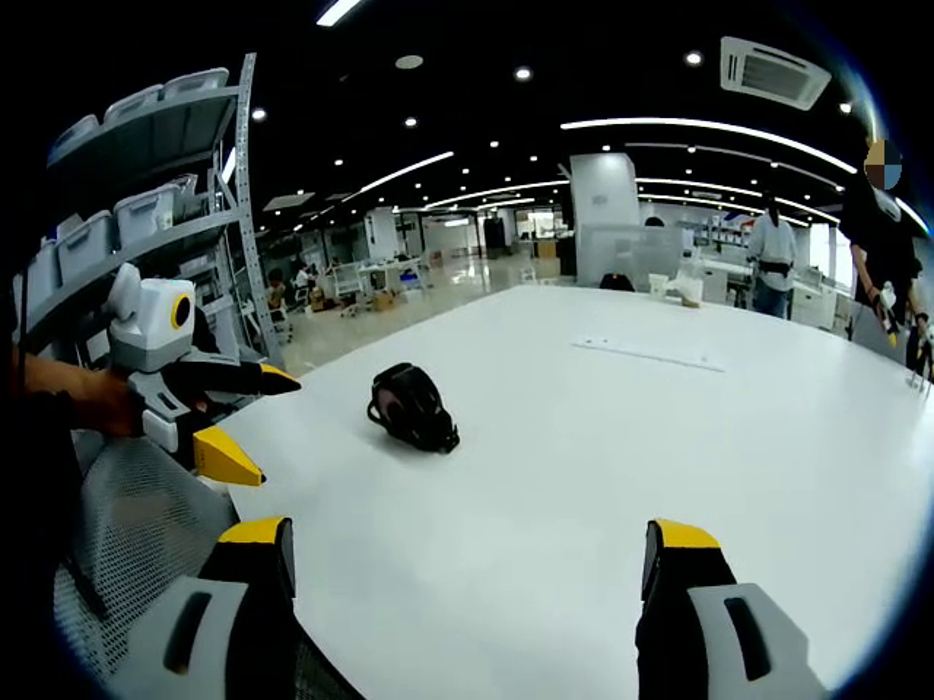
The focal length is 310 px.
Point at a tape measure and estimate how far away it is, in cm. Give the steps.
Position in the image: (412, 407)
Edges: (377, 375), (452, 450)
Size in the image = √((452 - 377)² + (450 - 375)²) = 106 px
Real size ≈ 11.5 cm
Depth = focal length · real size / size in the image = 310 · 11.5 / 106 = 33.6 cm
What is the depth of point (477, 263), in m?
5.11
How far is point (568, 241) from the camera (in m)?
5.23
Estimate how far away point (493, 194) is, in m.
5.02
